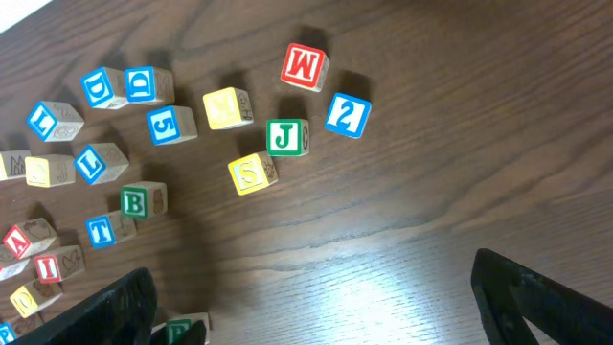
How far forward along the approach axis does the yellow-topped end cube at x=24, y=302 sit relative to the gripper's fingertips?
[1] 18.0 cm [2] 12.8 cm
1
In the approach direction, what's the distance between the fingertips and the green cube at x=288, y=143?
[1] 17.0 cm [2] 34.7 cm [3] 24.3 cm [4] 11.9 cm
1
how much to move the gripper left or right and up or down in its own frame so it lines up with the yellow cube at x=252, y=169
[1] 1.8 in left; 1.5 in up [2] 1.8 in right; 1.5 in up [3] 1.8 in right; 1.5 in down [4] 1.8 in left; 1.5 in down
4
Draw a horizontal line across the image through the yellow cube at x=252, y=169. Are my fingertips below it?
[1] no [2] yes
2
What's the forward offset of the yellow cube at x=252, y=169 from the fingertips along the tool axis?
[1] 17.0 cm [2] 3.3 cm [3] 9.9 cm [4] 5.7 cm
1
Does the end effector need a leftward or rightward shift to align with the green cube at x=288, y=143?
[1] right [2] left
2
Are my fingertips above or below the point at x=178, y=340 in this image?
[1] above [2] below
1
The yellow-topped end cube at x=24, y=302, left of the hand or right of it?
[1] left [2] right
1
